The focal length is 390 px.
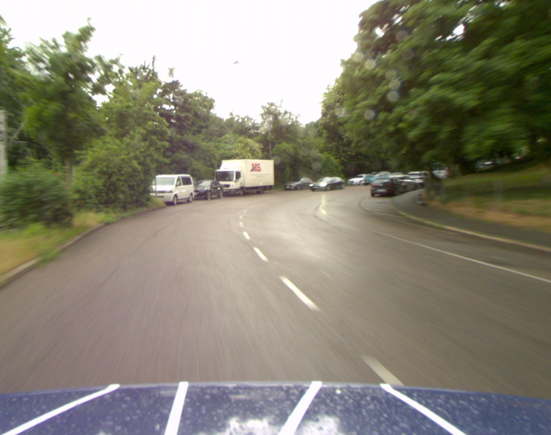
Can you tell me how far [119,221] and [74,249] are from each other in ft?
17.9

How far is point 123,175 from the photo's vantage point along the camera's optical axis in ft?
52.9

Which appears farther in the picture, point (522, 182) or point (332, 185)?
point (332, 185)

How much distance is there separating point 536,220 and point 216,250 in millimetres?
9498

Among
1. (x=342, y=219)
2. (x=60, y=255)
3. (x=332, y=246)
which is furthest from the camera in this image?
(x=342, y=219)

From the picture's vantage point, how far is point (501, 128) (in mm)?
14014

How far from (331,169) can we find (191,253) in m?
52.3

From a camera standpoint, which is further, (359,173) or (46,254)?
(359,173)

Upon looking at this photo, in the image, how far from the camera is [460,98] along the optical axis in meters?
14.2

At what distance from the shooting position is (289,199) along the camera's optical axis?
3022cm

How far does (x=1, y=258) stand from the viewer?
246 inches

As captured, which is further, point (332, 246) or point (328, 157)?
point (328, 157)

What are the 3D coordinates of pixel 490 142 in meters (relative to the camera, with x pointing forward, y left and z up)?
(14.42, -6.57, 2.46)

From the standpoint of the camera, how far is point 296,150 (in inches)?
1998

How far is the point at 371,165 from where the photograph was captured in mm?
69389

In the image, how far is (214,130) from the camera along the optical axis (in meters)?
52.4

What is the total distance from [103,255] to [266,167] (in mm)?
32472

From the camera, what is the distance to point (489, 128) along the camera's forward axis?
14.6 metres

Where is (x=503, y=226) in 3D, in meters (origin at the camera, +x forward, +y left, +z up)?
(13.84, -6.54, -0.20)

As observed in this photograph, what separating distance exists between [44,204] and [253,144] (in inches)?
1511

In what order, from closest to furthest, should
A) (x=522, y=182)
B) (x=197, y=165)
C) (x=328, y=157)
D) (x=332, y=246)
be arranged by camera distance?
(x=332, y=246) → (x=522, y=182) → (x=197, y=165) → (x=328, y=157)

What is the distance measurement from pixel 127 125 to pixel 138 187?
366 centimetres

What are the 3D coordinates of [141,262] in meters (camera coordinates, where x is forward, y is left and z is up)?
(8.07, 2.90, -0.98)
